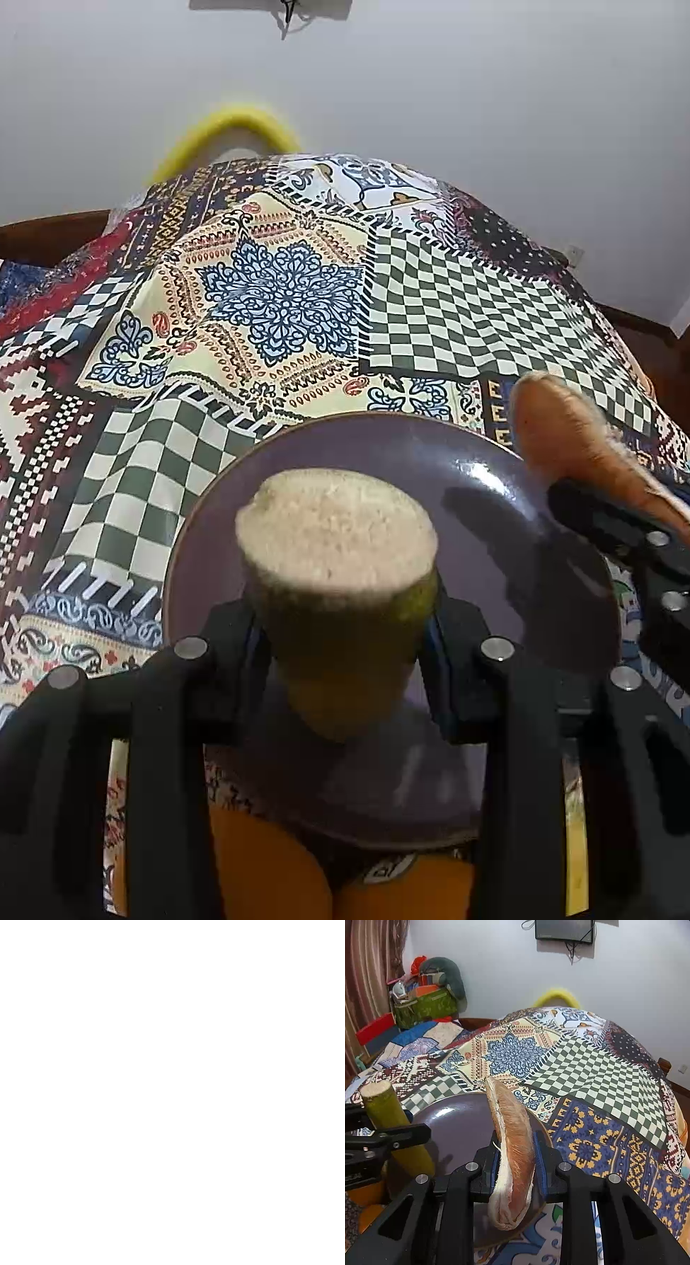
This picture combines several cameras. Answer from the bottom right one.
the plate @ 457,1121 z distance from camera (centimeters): 20
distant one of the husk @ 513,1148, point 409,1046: point 409,1046
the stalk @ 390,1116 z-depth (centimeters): 10
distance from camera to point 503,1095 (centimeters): 11
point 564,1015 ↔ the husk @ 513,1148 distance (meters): 0.41
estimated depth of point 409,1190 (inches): 2
